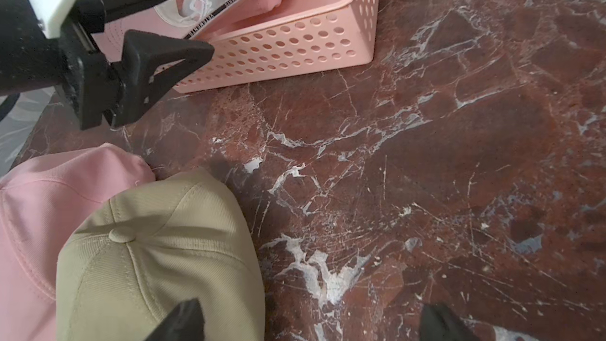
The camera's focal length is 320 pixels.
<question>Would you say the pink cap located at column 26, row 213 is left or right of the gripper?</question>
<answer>left</answer>
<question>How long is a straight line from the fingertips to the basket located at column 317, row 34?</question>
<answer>about 23.2 centimeters</answer>
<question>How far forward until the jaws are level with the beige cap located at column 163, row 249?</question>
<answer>about 10.1 centimeters</answer>
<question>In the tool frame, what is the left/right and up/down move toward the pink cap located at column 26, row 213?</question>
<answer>24.8 centimeters to the left and 9.8 centimeters down</answer>
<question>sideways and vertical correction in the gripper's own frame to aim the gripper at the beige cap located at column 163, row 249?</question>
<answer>10.1 centimeters to the left and 7.9 centimeters down</answer>
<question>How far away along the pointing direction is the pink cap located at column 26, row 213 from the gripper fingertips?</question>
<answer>about 15.7 centimeters</answer>
